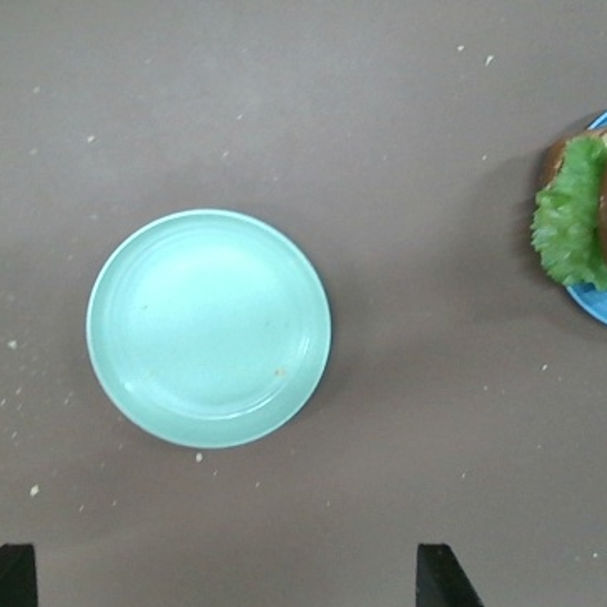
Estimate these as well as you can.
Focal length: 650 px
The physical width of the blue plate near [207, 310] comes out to 19.8 cm.
